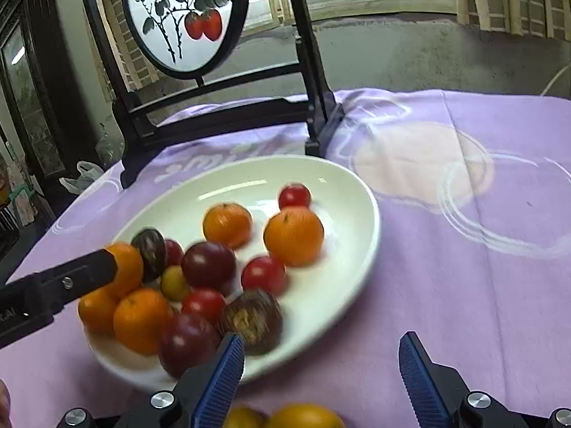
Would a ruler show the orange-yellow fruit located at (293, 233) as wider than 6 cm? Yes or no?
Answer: no
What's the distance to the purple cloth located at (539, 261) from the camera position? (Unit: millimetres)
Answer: 190 mm
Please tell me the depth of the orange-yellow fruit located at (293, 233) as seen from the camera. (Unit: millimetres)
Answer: 220 mm
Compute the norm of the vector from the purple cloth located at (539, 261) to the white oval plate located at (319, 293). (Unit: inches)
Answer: 6.4 in
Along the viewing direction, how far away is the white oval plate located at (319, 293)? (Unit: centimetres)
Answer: 21.1 cm
